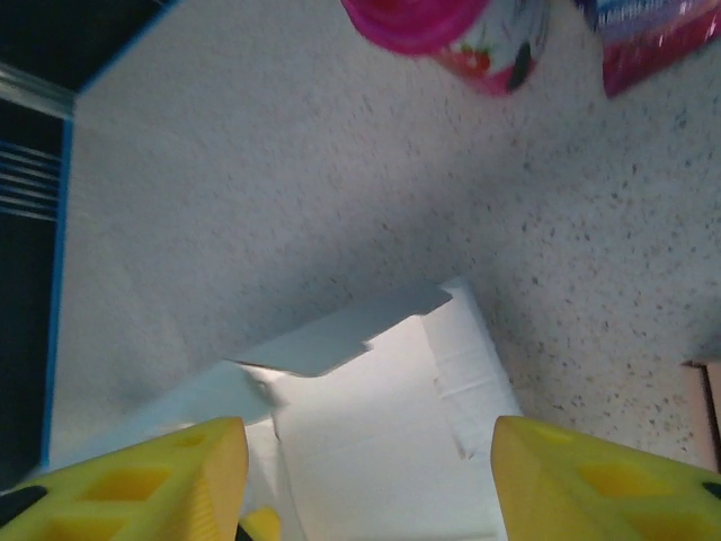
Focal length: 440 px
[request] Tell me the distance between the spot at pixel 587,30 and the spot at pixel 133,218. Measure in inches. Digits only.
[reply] 20.7
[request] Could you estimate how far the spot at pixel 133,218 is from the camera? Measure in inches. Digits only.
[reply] 21.9
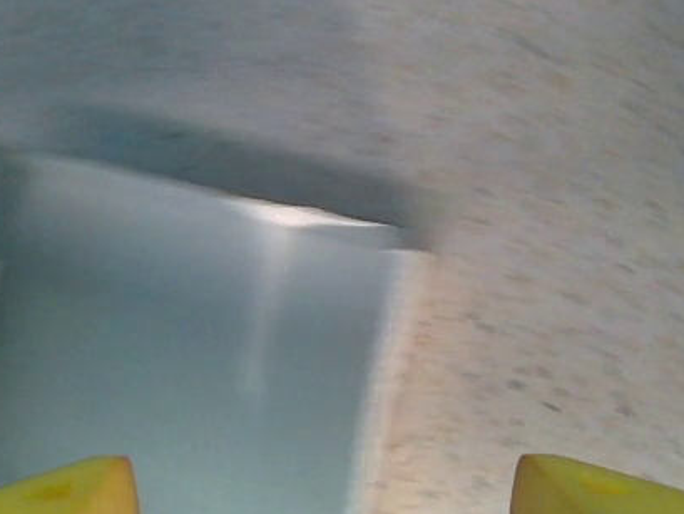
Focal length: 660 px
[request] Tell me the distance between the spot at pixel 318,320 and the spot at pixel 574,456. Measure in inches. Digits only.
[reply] 3.9
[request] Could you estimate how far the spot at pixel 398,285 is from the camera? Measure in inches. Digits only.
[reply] 9.3
